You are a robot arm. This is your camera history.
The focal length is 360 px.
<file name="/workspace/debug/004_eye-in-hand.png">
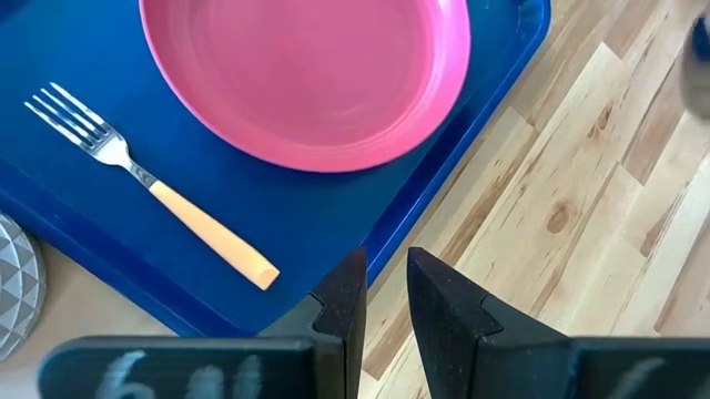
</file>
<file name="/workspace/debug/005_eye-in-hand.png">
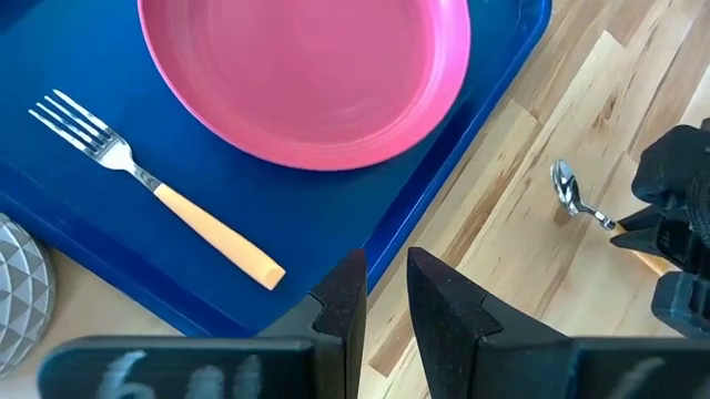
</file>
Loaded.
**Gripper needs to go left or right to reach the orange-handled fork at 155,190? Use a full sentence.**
From the hand's current position, the orange-handled fork at 155,190 is to the left.

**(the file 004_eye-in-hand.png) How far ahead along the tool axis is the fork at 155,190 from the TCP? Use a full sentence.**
The approach depth from the fingertips to the fork at 155,190 is about 146 millimeters.

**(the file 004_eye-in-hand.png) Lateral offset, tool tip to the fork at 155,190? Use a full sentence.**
To line the gripper up with the fork at 155,190, it needs to move 155 millimeters left.

